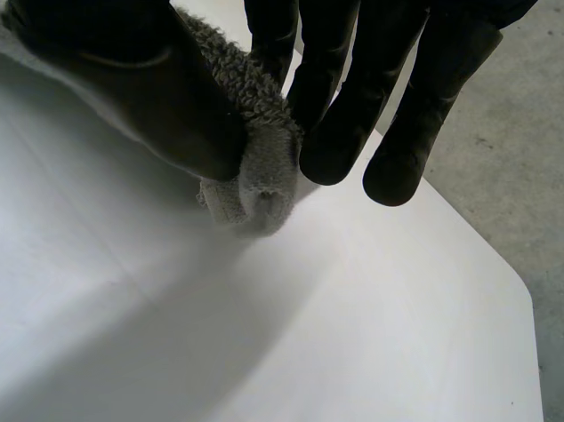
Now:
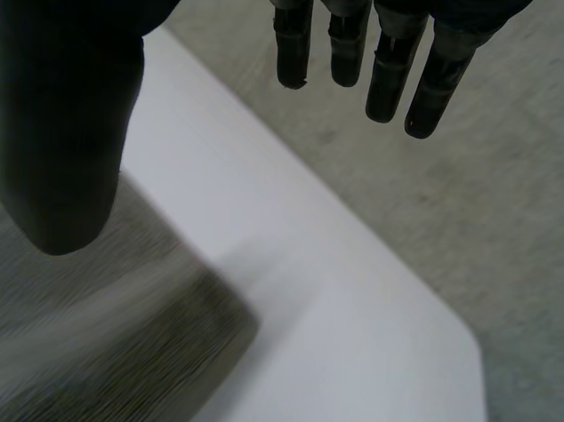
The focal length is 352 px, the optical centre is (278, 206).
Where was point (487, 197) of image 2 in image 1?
[554, 138]
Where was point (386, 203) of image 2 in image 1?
[439, 145]
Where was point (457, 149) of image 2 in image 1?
[525, 85]
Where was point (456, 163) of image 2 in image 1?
[522, 100]
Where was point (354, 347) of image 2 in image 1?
[408, 281]
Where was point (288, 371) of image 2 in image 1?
[347, 295]
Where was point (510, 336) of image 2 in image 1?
out of view
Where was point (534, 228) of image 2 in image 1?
out of view
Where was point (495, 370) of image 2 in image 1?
[545, 320]
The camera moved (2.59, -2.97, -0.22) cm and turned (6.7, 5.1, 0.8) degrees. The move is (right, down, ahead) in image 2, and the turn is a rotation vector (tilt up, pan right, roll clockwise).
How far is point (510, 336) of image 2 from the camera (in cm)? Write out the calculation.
Match in image 1: out of view, so can't triangulate
Depth: about 59.0 cm
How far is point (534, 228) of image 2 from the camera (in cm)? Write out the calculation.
Match in image 1: out of view, so can't triangulate
Depth: about 54.0 cm
